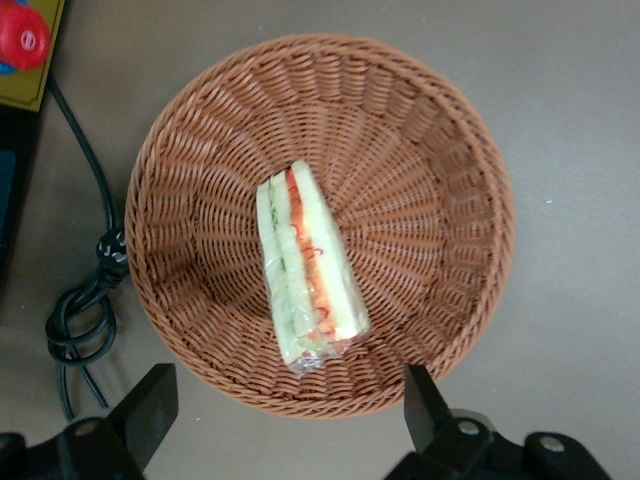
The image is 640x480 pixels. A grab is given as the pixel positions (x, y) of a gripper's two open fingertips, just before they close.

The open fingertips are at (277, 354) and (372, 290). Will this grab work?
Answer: Yes

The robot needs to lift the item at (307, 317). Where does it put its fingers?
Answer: [[267, 330], [366, 294]]

